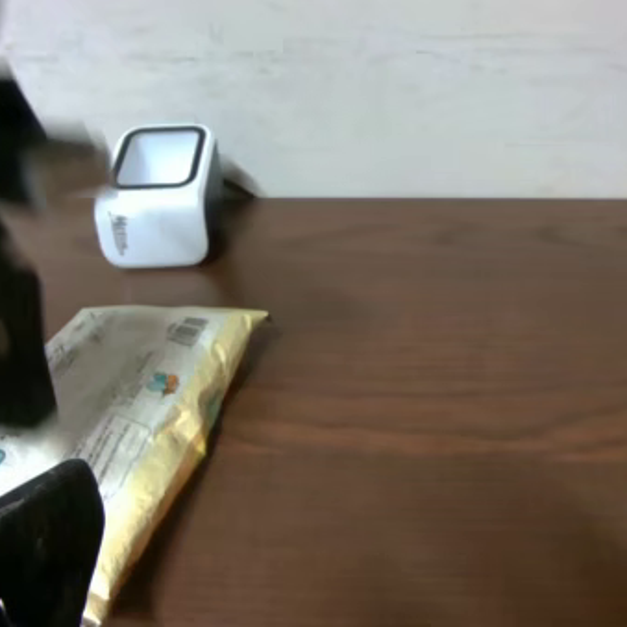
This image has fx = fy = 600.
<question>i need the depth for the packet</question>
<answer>32.5 centimeters</answer>
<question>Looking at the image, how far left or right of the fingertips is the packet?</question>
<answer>13.8 centimeters to the left</answer>
